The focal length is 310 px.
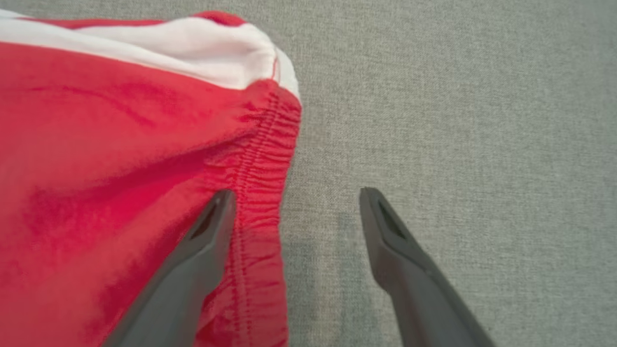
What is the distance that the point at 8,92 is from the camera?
0.107m

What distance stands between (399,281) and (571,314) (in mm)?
144

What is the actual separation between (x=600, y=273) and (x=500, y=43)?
0.137 metres

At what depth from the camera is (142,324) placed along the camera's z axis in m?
0.059

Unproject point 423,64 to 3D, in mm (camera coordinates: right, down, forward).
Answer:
(63, -60, 176)

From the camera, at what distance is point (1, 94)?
0.349ft

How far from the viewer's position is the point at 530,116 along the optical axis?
18.2 centimetres

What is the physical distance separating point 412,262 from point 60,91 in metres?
0.134

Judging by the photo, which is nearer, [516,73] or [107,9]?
[107,9]

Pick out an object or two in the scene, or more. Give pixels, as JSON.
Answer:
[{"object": "elastic waistband", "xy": [259, 154]}]

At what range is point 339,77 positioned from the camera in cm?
16.4

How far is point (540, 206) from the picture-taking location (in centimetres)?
17.0

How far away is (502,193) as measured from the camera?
167 mm

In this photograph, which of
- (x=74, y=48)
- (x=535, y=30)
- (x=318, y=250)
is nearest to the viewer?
(x=74, y=48)

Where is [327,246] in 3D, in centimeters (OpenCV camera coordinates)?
(0.9, 3.3, 14.3)

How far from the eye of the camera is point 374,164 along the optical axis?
156 mm

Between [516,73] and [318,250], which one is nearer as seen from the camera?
[318,250]
